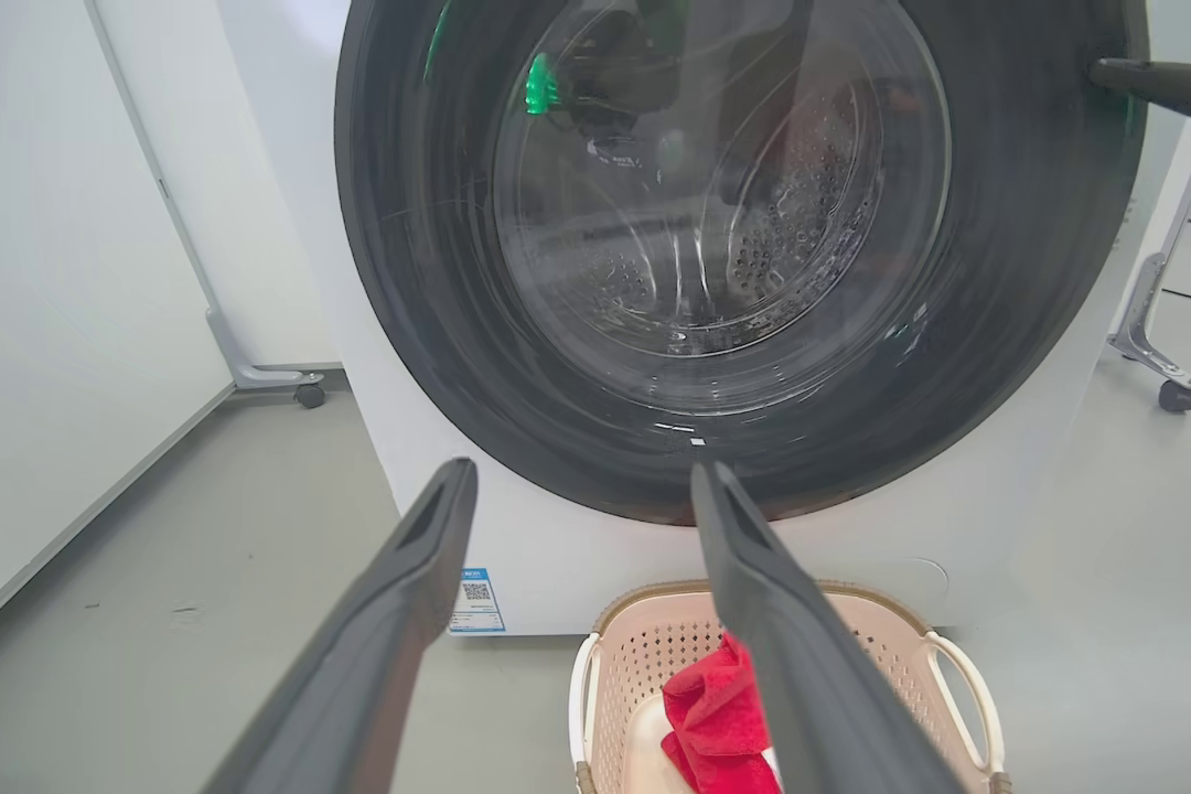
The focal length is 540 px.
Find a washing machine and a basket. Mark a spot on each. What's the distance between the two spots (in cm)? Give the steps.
Washing machine: at (708, 229), depth ~ 38.5 cm
Basket: at (660, 630), depth ~ 48.4 cm
Difference in the image plane ~ 32.5 cm
Depth difference = 48.4 - 38.5 = 9.9 cm
Distance = sqrt(difference in the image plane**2 + depth difference**2) = sqrt(32.5**2 + 9.9**2) = 34.0 cm
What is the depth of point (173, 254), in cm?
101.1
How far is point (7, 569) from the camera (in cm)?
69.6
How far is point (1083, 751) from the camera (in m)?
0.451
